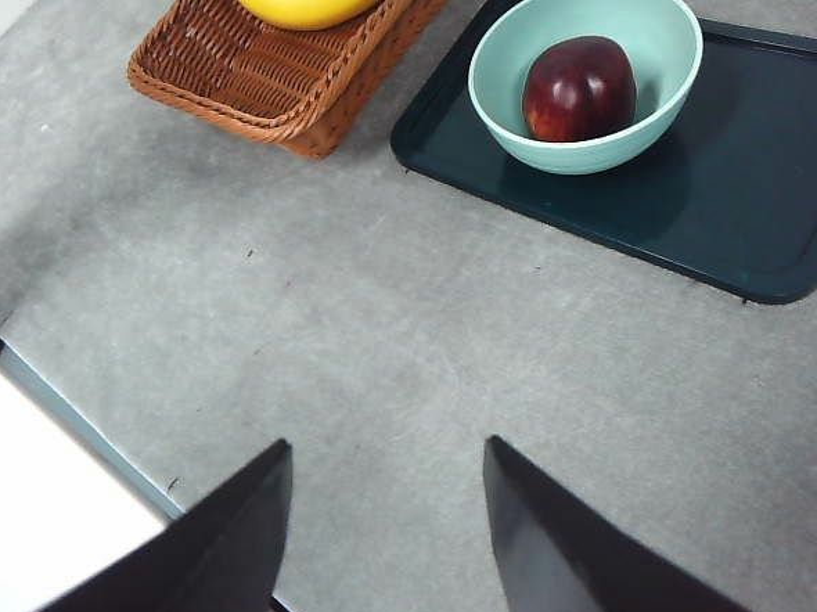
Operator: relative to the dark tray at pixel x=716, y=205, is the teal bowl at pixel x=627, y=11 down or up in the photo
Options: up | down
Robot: up
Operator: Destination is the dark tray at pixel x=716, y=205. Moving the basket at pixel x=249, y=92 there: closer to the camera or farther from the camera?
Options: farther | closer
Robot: closer
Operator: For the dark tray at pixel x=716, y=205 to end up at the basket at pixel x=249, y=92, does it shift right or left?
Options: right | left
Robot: left
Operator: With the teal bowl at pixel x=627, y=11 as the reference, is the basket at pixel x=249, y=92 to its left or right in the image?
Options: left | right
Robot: left
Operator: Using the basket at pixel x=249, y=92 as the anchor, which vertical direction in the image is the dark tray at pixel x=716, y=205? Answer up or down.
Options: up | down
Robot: down
